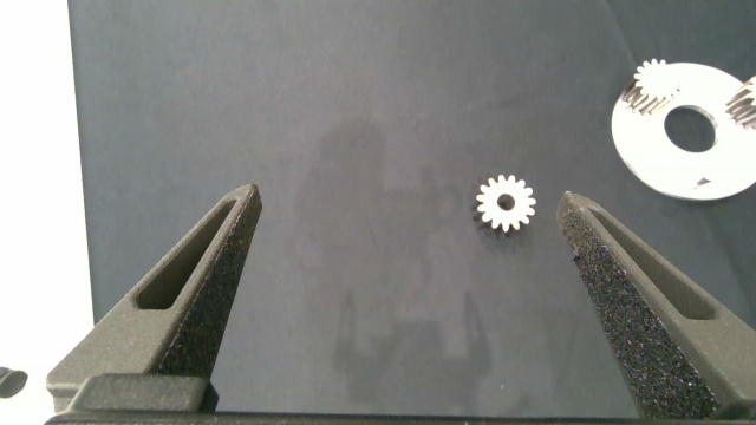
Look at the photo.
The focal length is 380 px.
**Confirm or deny: the smaller gear @ column 504, row 201 is wider than 2.2cm.**
yes

**Let me know the depth of the smaller gear @ column 504, row 201. Report lengths in centimeters. Answer in a sentence.**
The camera is 34.1cm from the smaller gear @ column 504, row 201.

